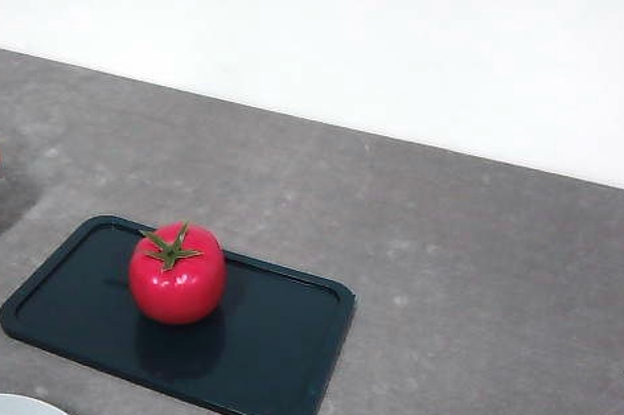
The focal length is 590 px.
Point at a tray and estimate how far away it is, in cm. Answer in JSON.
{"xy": [279, 336], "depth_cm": 49.0}
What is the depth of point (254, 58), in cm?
74.2
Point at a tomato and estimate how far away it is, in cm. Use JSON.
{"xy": [176, 272], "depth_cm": 45.2}
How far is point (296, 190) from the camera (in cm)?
64.6
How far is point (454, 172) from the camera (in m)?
0.686
